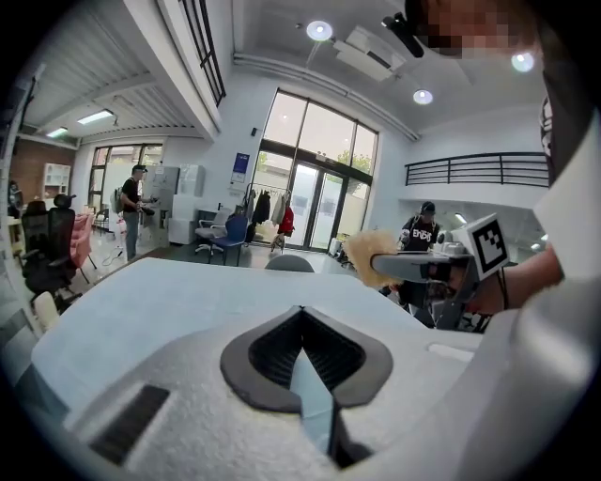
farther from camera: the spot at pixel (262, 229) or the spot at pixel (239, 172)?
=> The spot at pixel (262, 229)
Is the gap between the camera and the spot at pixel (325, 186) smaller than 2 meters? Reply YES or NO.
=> NO
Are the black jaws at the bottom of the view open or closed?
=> The jaws look closed, with their tips together.
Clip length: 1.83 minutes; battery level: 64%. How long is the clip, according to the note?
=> The clip is 1.83 minutes long.
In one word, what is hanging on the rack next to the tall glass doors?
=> Clothes
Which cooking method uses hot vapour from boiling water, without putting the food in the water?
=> Steaming
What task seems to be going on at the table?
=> Handling a tan, spongy-looking object
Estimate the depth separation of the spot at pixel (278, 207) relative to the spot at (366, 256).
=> About 2.86 meters
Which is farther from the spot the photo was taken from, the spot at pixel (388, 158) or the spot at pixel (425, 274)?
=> The spot at pixel (388, 158)
